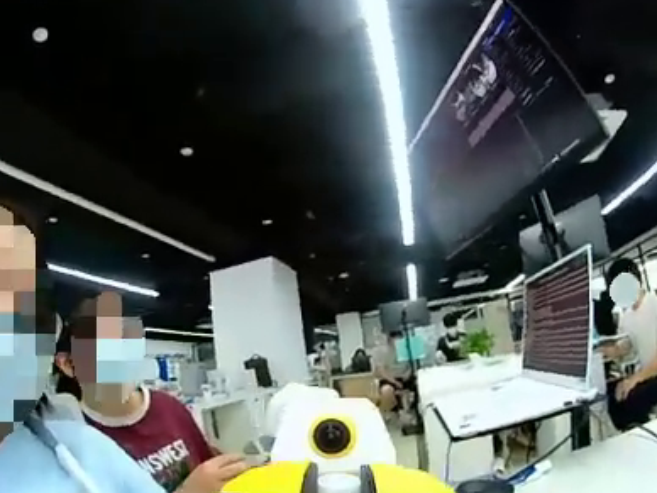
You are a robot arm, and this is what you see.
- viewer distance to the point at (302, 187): 357 centimeters.
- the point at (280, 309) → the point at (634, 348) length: 400 centimeters.
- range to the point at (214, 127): 258 centimeters.
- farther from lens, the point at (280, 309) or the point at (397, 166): The point at (280, 309).
